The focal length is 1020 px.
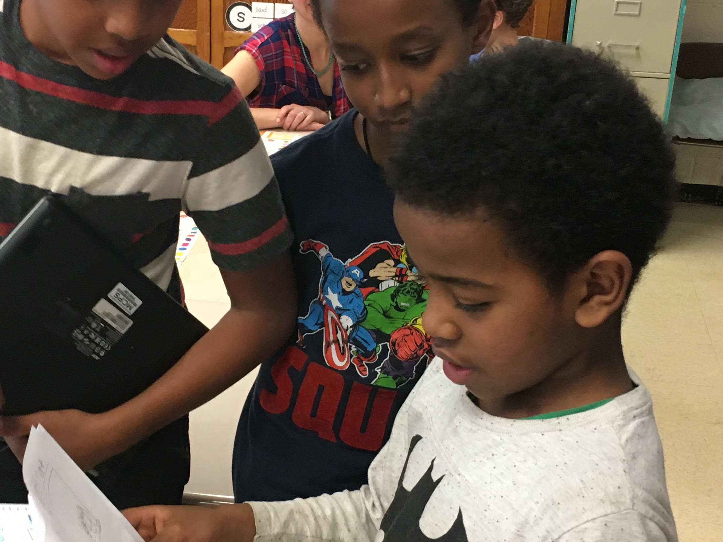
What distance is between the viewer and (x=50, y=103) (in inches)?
35.9

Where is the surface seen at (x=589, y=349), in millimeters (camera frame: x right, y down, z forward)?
(176, 61, 809)

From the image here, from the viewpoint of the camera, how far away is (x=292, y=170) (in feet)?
3.61

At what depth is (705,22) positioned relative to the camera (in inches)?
183

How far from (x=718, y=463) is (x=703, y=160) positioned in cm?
239

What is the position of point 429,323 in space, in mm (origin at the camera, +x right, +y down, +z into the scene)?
(52, 41, 804)

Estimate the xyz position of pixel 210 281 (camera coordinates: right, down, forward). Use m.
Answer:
(-0.29, 0.02, 1.98)

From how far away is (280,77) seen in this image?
2567 mm

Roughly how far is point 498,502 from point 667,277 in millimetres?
3398

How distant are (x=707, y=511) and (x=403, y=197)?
205cm

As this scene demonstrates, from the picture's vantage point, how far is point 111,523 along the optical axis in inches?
32.5

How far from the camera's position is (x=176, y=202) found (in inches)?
38.5

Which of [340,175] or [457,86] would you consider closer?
[457,86]

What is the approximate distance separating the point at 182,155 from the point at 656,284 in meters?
3.26

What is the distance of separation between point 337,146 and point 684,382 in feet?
7.90

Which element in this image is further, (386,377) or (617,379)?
(386,377)

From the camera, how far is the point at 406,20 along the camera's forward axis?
98 cm

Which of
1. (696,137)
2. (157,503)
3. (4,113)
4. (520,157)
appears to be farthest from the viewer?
(696,137)

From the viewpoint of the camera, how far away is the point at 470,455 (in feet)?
2.75

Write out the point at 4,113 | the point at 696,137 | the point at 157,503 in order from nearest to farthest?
the point at 4,113 → the point at 157,503 → the point at 696,137

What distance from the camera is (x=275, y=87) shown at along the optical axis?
2.58 meters

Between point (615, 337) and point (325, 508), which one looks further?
point (325, 508)

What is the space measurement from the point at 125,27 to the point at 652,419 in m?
0.53
